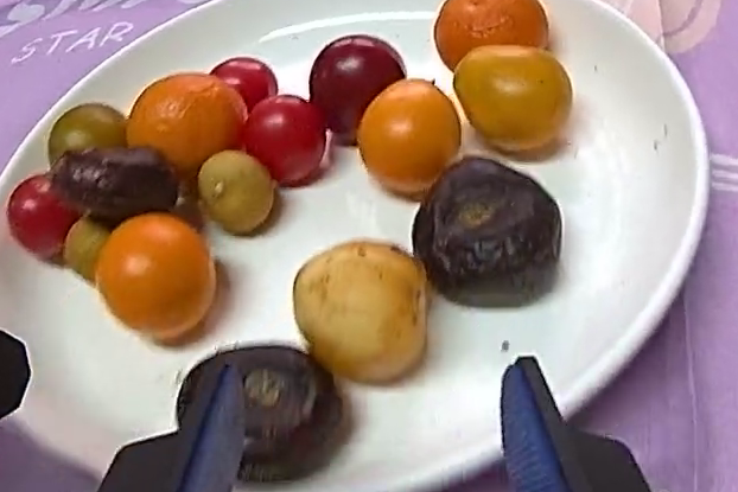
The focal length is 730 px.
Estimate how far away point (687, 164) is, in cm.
20.5
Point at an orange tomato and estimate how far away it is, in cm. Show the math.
Location: (409, 134)
Edges: (373, 176), (444, 94)
Apparent size = √((444 − 373)² + (176 − 94)²) = 108 px
True size ≈ 3.5 cm
Depth = focal length × true size / apparent size = 730 × 3.5 / 108 = 23.7 cm
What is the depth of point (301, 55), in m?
0.32
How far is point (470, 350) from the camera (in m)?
0.20
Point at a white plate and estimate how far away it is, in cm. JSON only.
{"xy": [627, 177], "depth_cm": 23.1}
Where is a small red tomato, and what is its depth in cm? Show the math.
Location: (284, 134)
Edges: (255, 106), (321, 167)
Apparent size = √((321 − 255)² + (167 − 106)²) = 90 px
True size ≈ 3.2 cm
Depth = focal length × true size / apparent size = 730 × 3.2 / 90 = 26.0 cm
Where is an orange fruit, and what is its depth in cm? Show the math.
Location: (152, 262)
Edges: (108, 238), (207, 312)
Apparent size = √((207 − 108)² + (312 − 238)²) = 124 px
True size ≈ 3.8 cm
Depth = focal length × true size / apparent size = 730 × 3.8 / 124 = 22.4 cm
